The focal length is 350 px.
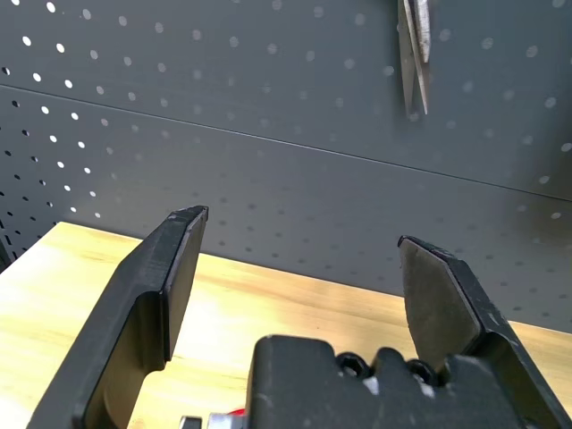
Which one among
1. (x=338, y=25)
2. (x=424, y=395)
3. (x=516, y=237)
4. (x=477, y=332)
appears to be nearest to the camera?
(x=424, y=395)

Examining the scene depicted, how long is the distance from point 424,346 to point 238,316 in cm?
18.3

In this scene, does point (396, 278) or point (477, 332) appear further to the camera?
point (396, 278)

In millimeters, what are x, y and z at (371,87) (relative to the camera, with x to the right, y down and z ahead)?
(52, -78, 211)

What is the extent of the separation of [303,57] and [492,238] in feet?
0.62

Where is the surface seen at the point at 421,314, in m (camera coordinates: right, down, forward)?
(0.041, 0.029, 0.104)

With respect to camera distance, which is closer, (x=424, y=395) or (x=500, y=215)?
(x=424, y=395)

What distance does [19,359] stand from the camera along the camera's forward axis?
233 millimetres

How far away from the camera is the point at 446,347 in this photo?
0.09 meters

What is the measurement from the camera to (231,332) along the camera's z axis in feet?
0.82

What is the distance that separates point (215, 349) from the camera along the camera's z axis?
9.44 inches

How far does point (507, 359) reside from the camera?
7.4 cm

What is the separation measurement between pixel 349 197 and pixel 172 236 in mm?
182

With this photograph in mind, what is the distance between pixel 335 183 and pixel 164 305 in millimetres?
191

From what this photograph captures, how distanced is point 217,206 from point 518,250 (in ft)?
0.77

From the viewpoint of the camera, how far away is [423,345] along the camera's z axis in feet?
0.33

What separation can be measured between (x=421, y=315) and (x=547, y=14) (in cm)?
17.5

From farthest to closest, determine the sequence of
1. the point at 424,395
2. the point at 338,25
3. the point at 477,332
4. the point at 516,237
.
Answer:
the point at 516,237 → the point at 338,25 → the point at 477,332 → the point at 424,395

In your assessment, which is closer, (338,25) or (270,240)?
(338,25)

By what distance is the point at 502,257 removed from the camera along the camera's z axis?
0.27m

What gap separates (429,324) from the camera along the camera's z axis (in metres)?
0.10

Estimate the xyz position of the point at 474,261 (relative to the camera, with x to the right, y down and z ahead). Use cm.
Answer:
(15.1, 3.5, 27.8)

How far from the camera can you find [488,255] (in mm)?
272
